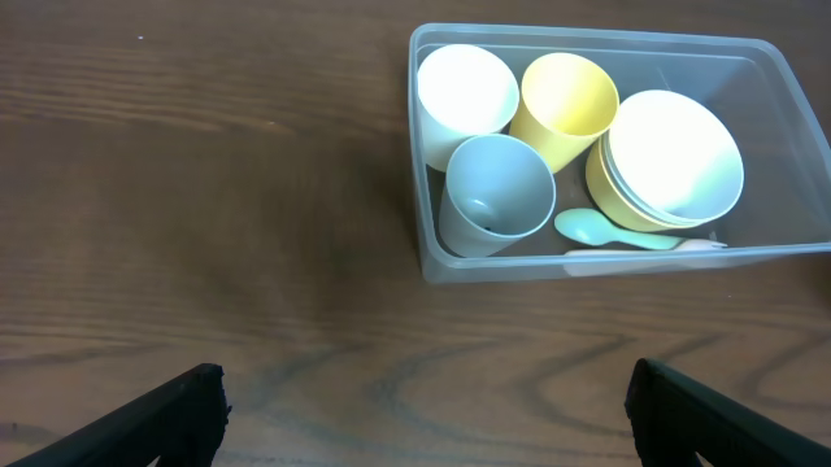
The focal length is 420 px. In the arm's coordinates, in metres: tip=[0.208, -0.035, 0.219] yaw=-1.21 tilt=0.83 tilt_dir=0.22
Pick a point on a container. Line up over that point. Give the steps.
Container: at (729, 71)
Going straight down, the gripper lands at: (368, 389)
Error right in the image ≈ 0.295 m
Error up in the image ≈ 0.258 m
Image right, in the arm's axes = (cos(yaw), sin(yaw)) = (cos(-1.21), sin(-1.21)) = (0.353, -0.936)
Image up, in the arm's axes = (-sin(yaw), cos(yaw)) = (0.936, 0.353)
Move = error right · image right + error up · image up = 0.295 · (0.353, -0.936) + 0.258 · (0.936, 0.353) = (0.346, -0.185) m
Target = tip + move = (0.208, -0.035) + (0.346, -0.185) = (0.554, -0.220) m
Distance to move = √(0.346² + (-0.185)²) = 0.392 m
Lined up to begin with (within 0.02 m)? 0.392 ≥ 0.02, so no
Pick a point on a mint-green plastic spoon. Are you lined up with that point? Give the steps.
Mint-green plastic spoon: at (581, 225)
Going straight down, the gripper lands at: (368, 389)
Error right in the image ≈ 0.175 m
Error up in the image ≈ 0.134 m
Image right, in the arm's axes = (cos(yaw), sin(yaw)) = (cos(-1.21), sin(-1.21)) = (0.353, -0.936)
Image up, in the arm's axes = (-sin(yaw), cos(yaw)) = (0.936, 0.353)
Move = error right · image right + error up · image up = 0.175 · (0.353, -0.936) + 0.134 · (0.936, 0.353) = (0.187, -0.116) m
Target = tip + move = (0.208, -0.035) + (0.187, -0.116) = (0.395, -0.151) m
Distance to move = √(0.187² + (-0.116)²) = 0.220 m
Lined up (within 0.02 m)? 0.220 ≥ 0.02, so no
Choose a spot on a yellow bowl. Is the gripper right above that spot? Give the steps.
Yellow bowl: at (616, 206)
Going straight down, the gripper lands at: (368, 389)
Error right in the image ≈ 0.196 m
Error up in the image ≈ 0.143 m
Image right, in the arm's axes = (cos(yaw), sin(yaw)) = (cos(-1.21), sin(-1.21)) = (0.353, -0.936)
Image up, in the arm's axes = (-sin(yaw), cos(yaw)) = (0.936, 0.353)
Move = error right · image right + error up · image up = 0.196 · (0.353, -0.936) + 0.143 · (0.936, 0.353) = (0.203, -0.133) m
Target = tip + move = (0.208, -0.035) + (0.203, -0.133) = (0.411, -0.168) m
Distance to move = √(0.203² + (-0.133)²) = 0.243 m
Lined up (within 0.02 m)? 0.243 ≥ 0.02, so no
